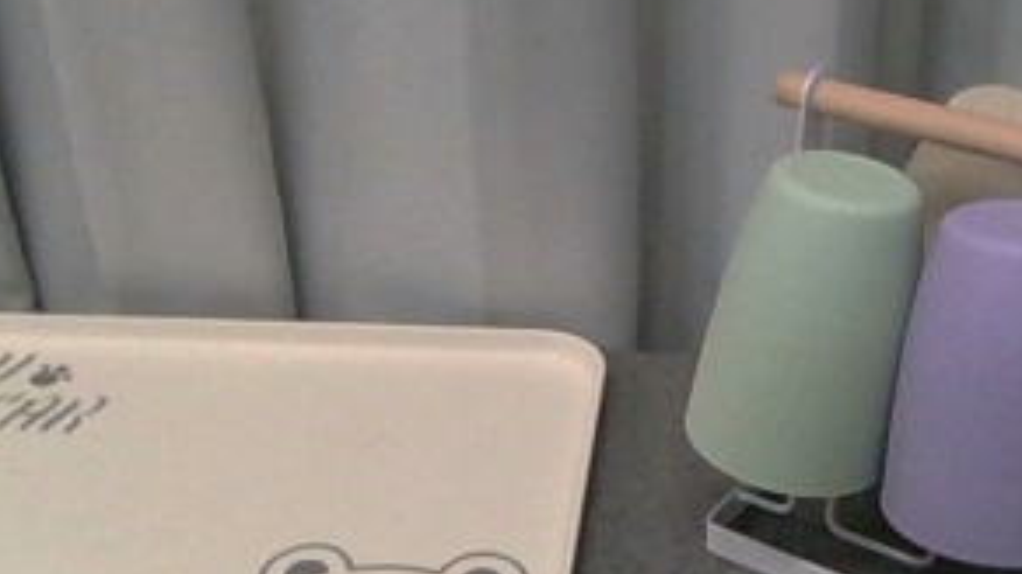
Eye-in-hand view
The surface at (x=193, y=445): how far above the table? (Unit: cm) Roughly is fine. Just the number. 0
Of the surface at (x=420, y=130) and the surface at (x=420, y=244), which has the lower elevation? surface at (x=420, y=244)
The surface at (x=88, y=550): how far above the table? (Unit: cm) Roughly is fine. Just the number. 0
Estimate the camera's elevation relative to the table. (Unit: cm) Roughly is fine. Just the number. 35
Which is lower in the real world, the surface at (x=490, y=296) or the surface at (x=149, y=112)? surface at (x=490, y=296)
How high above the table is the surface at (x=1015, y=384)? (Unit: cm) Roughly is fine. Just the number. 12
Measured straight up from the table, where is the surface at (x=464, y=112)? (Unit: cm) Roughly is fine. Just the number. 13
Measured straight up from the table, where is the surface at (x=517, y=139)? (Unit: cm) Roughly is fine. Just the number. 11
